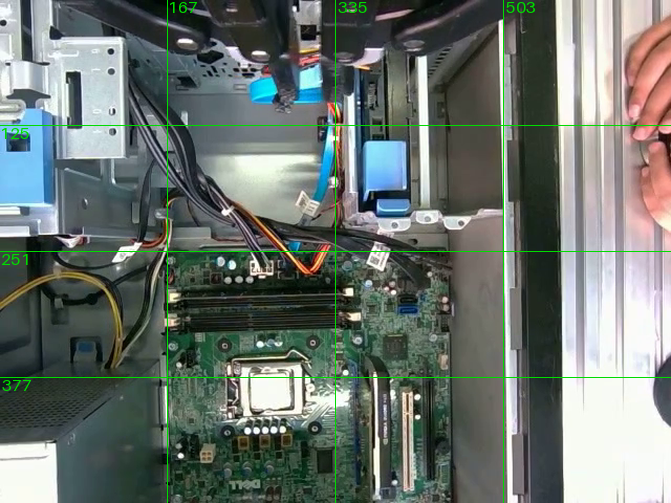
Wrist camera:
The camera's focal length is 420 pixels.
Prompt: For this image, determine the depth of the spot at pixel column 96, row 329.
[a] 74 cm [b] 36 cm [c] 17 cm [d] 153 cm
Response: b

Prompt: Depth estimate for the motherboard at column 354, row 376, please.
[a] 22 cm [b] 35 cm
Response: b

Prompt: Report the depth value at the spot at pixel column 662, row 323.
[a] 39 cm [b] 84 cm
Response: a

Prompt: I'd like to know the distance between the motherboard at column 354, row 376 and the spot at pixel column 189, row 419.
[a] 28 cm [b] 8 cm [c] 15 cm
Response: c

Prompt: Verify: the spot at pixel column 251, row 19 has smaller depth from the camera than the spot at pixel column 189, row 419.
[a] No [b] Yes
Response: b

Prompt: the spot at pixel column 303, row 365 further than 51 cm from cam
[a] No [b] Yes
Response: a

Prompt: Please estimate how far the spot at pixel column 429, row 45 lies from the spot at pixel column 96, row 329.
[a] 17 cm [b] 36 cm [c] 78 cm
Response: b

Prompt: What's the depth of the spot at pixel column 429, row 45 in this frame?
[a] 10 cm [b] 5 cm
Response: a

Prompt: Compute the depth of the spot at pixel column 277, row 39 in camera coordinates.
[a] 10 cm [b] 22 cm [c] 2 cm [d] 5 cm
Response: a

